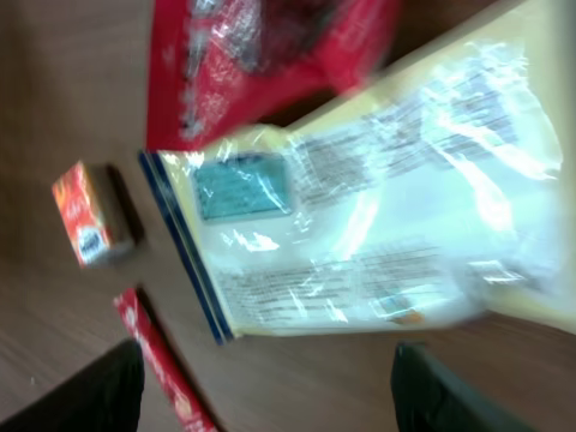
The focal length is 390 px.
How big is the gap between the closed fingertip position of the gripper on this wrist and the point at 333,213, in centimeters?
10.5

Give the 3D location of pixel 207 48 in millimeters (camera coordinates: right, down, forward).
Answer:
(-42, -86, 197)

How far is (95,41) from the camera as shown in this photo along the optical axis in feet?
1.00

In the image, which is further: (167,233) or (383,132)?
(167,233)

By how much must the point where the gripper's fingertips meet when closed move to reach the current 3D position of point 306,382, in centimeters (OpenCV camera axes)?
(1.7, 7.6, 16.5)

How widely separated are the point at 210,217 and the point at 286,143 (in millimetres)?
65

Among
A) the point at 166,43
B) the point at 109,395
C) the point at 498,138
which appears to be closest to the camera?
the point at 109,395

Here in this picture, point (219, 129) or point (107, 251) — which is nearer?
point (219, 129)

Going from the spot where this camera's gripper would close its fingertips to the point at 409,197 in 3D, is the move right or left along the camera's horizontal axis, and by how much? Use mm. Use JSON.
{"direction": "right", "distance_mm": 56}

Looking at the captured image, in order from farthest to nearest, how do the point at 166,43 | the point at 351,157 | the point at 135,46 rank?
1. the point at 135,46
2. the point at 166,43
3. the point at 351,157

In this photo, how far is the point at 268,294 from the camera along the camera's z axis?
0.22 meters

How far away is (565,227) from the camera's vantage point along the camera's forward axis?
158mm

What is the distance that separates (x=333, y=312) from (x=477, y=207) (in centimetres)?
8.3

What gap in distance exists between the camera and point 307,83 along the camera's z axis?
0.19m

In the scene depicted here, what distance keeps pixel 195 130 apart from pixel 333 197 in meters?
0.09

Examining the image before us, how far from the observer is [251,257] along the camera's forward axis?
0.724 feet

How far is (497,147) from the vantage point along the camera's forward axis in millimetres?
156

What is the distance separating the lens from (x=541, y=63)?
6.07 inches

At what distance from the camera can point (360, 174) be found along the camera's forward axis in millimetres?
179

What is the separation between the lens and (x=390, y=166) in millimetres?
170

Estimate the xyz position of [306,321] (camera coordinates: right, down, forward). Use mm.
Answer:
(10, 56, 210)

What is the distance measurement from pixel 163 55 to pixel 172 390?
0.25 m

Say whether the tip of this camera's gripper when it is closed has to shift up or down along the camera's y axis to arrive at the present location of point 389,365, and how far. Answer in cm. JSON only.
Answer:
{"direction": "down", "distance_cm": 5.3}

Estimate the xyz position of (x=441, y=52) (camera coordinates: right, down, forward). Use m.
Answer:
(0.061, -0.065, 0.158)

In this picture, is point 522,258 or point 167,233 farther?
point 167,233

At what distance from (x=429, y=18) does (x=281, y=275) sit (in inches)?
5.89

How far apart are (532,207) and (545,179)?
1.2 centimetres
